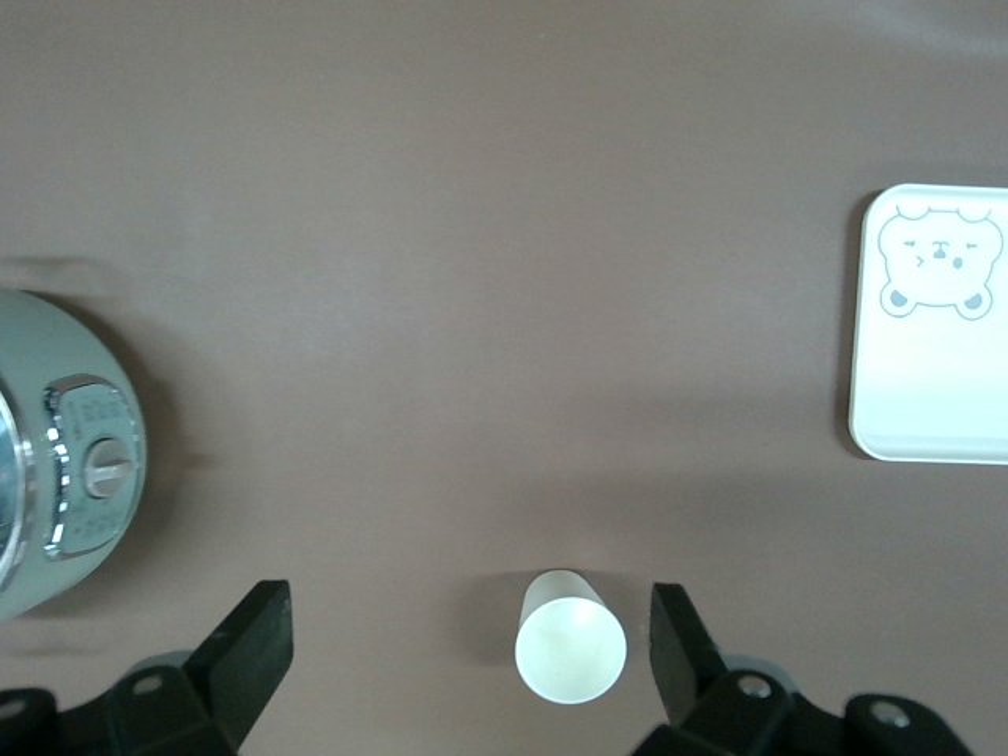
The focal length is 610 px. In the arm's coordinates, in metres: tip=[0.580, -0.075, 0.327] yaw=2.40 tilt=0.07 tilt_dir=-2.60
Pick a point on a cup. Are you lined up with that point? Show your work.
Cup: pixel (572, 641)
Spot straight below the gripper: (489, 452)
Gap right in the picture ≈ 0.055 m
Gap up in the picture ≈ -0.119 m
Picture right, in the arm's axes = (cos(yaw), sin(yaw)) = (cos(2.40), sin(2.40)) = (-0.737, 0.675)
Picture up, in the arm's axes = (-sin(yaw), cos(yaw)) = (-0.675, -0.737)
Move = gap right · picture right + gap up · picture up = 0.055 · (-0.737, 0.675) + (-0.119) · (-0.675, -0.737) = (0.040, 0.125) m
Target = tip + move = (0.580, -0.075) + (0.040, 0.125) = (0.620, 0.050) m
Length of the move = √(0.040² + 0.125²) = 0.131 m
Lined up (within 0.02 m)? 0.131 ≥ 0.02, so no
